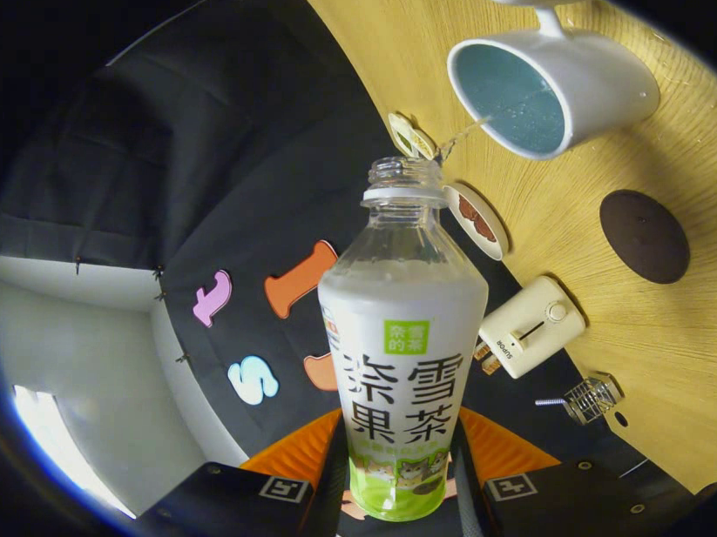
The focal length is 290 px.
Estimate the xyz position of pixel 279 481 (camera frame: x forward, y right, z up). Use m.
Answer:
(0.063, -0.029, -0.076)

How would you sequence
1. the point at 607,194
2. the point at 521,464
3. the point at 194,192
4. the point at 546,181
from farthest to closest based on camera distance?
the point at 194,192 > the point at 546,181 > the point at 607,194 > the point at 521,464

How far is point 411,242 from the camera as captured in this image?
0.286ft

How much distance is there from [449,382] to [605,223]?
22.5 centimetres

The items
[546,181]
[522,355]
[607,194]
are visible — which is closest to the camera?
[607,194]

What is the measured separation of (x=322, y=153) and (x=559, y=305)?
3.026 ft

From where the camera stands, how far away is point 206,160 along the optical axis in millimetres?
1049

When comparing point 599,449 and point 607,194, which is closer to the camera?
point 607,194

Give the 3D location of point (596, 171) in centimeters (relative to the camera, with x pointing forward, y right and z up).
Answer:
(15.9, 18.7, 9.8)

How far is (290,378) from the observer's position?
0.856 m

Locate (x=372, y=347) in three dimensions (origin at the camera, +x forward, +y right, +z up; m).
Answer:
(0.080, 0.004, -0.026)

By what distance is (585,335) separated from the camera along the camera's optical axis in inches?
13.62

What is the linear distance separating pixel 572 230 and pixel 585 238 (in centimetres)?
2.2

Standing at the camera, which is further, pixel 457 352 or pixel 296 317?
pixel 296 317

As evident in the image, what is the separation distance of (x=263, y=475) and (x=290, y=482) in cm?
1.0

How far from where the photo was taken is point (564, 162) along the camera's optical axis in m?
0.191

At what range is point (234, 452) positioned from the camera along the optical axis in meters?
1.149

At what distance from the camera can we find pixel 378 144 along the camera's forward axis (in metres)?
0.867

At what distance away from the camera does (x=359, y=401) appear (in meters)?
0.089

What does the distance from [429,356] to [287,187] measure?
1.023 m

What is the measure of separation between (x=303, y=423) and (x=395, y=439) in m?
0.923

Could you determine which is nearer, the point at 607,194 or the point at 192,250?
the point at 607,194

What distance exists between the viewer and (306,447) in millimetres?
93
